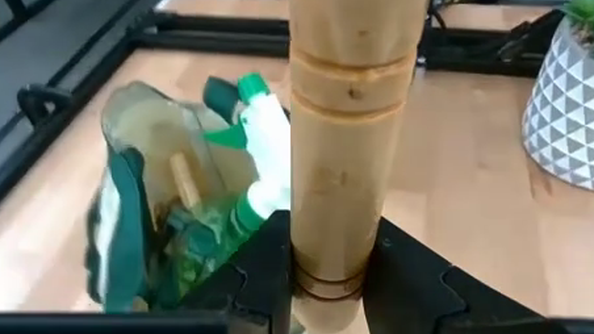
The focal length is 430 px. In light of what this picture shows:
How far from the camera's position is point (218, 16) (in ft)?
2.196

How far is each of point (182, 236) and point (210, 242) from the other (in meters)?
0.038

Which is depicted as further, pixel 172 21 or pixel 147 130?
pixel 172 21

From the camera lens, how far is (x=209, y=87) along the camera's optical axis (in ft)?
0.905

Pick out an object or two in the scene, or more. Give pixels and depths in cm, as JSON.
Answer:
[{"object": "wooden tool handle", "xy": [348, 86], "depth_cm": 6.1}]

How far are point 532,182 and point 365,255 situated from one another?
387 millimetres

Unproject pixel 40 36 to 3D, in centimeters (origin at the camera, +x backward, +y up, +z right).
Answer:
(-243.3, 77.5, -152.4)

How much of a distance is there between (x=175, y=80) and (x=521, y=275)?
455mm

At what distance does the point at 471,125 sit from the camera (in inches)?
18.42

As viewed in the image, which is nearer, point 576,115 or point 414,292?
point 414,292

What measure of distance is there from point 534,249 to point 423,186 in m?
0.106

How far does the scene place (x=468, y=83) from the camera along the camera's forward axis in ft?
1.700

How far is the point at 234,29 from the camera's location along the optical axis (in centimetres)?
62.6

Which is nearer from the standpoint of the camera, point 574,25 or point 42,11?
point 574,25

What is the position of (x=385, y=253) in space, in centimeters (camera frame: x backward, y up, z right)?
(-8.1, -1.6, 1.7)

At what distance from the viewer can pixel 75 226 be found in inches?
16.17

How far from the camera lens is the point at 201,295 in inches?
2.48

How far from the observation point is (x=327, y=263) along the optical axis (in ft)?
0.280
